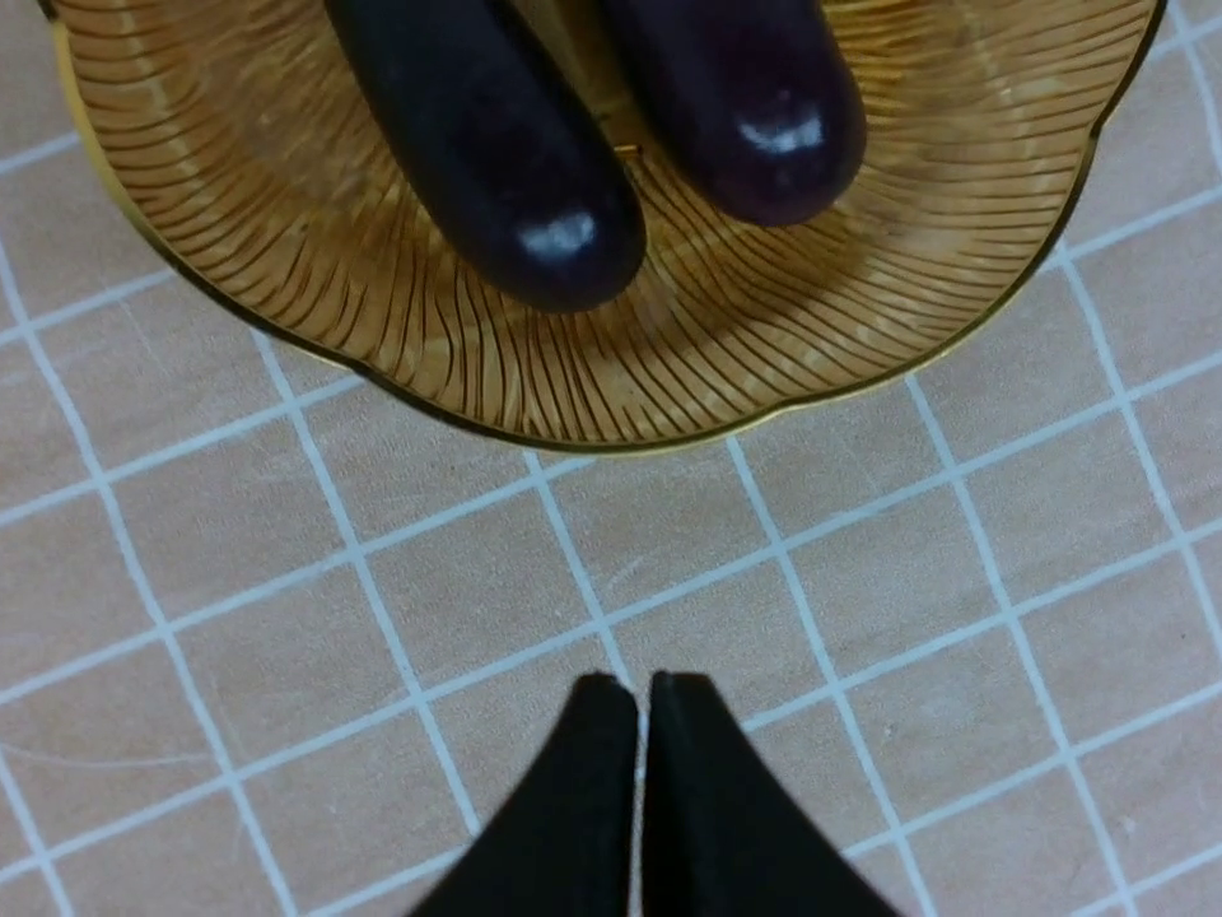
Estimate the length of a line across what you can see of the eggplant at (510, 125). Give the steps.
Physical size: about 4.2 cm
Edges: (409, 184), (572, 89)
Apparent size = sqrt((572 - 409)^2 + (184 - 89)^2) = 189 px
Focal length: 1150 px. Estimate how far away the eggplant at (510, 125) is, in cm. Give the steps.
Depth = focal length * physical size / apparent size = 1150 * 4.2 / 189 = 25.6 cm
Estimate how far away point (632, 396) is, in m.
0.266
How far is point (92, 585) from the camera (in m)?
0.275
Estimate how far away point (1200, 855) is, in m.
0.295
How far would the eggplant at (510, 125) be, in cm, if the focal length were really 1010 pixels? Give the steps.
Depth = focal length * physical size / apparent size = 1010 * 4.2 / 189 = 22.4 cm
